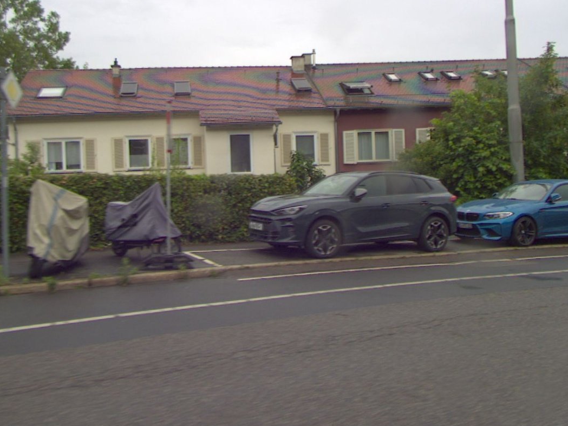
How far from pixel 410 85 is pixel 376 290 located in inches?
812

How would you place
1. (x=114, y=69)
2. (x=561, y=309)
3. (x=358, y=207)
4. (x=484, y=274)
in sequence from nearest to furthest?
(x=561, y=309) → (x=484, y=274) → (x=358, y=207) → (x=114, y=69)

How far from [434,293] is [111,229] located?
18.0ft

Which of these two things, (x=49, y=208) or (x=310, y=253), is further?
(x=310, y=253)

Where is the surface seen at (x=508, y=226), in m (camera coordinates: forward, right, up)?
(11.99, 4.74, -0.26)

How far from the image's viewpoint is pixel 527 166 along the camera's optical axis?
55.0 ft

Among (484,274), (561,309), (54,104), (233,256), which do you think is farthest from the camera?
(54,104)

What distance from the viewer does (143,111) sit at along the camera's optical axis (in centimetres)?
2233

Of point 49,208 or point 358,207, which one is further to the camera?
point 358,207

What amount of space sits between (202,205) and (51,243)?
186 inches

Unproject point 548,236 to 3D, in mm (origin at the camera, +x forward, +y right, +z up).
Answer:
(13670, 6319, -517)

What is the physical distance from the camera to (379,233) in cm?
1065

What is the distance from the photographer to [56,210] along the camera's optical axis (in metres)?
7.74

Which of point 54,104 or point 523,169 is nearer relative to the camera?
point 523,169

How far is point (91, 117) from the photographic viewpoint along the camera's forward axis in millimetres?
22412

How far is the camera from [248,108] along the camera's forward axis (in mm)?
23174

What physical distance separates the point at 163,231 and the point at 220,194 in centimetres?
348

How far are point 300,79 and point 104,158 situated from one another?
10.3 meters

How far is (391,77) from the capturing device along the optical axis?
88.6 feet

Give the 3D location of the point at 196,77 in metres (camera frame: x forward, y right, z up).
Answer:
(26.25, -4.42, 6.58)

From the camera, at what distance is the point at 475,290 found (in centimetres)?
746

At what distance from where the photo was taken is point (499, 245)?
11.9m

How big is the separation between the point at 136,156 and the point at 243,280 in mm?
16324
